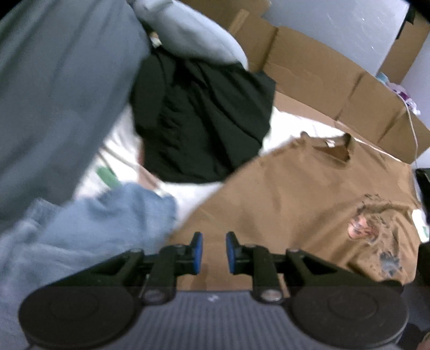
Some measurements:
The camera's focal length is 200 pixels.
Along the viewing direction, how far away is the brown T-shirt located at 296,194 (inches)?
12.3in
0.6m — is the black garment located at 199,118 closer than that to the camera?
Yep
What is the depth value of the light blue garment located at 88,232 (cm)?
14.5cm
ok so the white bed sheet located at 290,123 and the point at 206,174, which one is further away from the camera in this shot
The white bed sheet located at 290,123
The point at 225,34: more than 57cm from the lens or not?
Nope
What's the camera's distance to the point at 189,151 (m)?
0.288m
